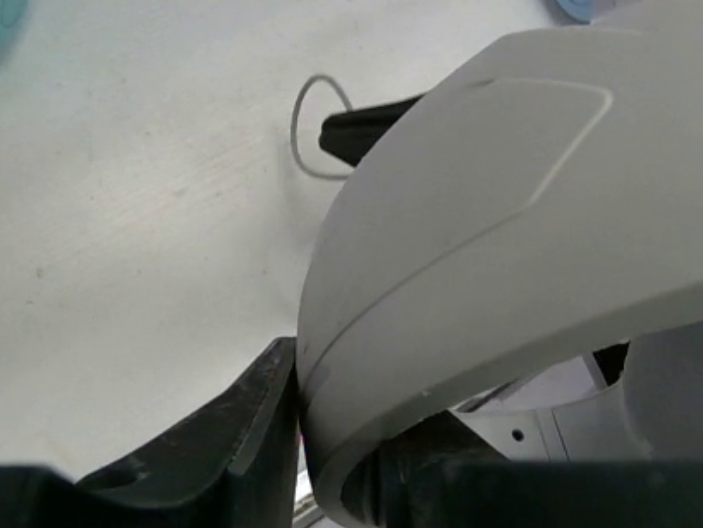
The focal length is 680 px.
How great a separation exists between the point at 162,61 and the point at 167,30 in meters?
0.02

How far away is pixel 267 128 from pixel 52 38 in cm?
15.0

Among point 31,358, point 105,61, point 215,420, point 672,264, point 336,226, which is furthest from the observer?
point 105,61

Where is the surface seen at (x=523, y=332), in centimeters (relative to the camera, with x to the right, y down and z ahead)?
(2.0, 0.8, 7.8)

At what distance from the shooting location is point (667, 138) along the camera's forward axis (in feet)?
0.26

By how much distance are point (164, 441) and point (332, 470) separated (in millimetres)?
27

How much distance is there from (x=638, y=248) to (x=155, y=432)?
0.42m

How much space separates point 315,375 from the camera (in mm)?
108

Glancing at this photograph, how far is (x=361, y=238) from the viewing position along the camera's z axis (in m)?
0.11

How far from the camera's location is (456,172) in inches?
3.96

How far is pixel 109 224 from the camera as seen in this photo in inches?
17.52

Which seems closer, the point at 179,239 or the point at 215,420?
the point at 215,420

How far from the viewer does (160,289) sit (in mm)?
453

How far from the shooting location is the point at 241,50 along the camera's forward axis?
48.6 cm

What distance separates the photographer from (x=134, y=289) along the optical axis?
17.60 inches

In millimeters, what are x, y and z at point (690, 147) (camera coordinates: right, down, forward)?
(39, -13, 76)

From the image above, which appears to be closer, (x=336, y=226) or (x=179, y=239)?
(x=336, y=226)

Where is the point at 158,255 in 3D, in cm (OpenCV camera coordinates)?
(-12.9, -0.6, 45.4)

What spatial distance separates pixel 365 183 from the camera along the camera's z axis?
0.12 m

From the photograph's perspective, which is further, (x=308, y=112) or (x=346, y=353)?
(x=308, y=112)

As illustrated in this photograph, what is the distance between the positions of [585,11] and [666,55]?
518 millimetres

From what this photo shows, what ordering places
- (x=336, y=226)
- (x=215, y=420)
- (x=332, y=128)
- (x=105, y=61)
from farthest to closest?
1. (x=105, y=61)
2. (x=332, y=128)
3. (x=336, y=226)
4. (x=215, y=420)

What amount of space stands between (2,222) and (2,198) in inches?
0.60
